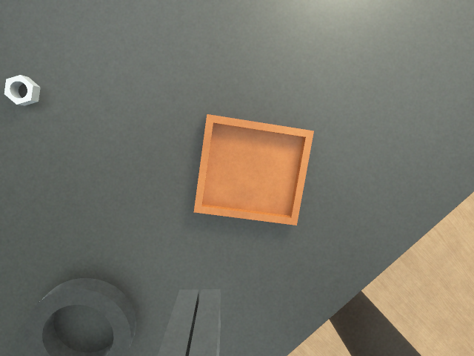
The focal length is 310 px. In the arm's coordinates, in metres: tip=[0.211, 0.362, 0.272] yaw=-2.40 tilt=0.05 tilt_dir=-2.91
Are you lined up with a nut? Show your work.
Nut: pixel (15, 86)
Spot straight below the gripper: (210, 186)
Offset right in the picture: about -0.197 m
Offset up in the picture: about 0.106 m
Picture right, in the arm's axes = (cos(yaw), sin(yaw)) = (cos(-2.40), sin(-2.40)) = (-0.737, -0.675)
Picture up, in the arm's axes = (-sin(yaw), cos(yaw)) = (0.675, -0.737)
Move = offset right * picture right + offset up * picture up = -0.197 * (-0.737, -0.675) + 0.106 * (0.675, -0.737) = (0.217, 0.055) m
New position = tip + move = (0.211, 0.362) + (0.217, 0.055) = (0.428, 0.417) m
Distance to move = sqrt(0.217^2 + 0.055^2) = 0.224 m
Lined up (within 0.02 m)? 0.224 >= 0.02, so no
